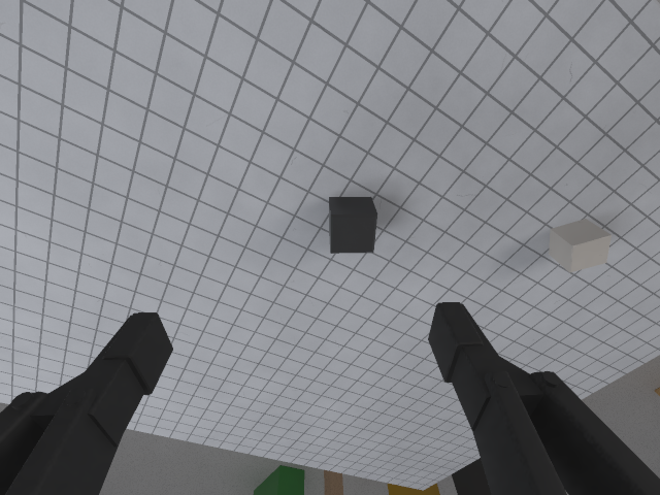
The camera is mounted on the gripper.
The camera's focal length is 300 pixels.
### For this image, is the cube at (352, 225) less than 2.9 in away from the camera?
no

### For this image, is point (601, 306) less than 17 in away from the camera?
yes

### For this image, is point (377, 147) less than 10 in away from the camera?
yes

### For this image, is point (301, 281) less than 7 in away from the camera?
no

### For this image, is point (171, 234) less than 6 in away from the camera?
no

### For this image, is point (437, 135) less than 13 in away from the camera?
yes

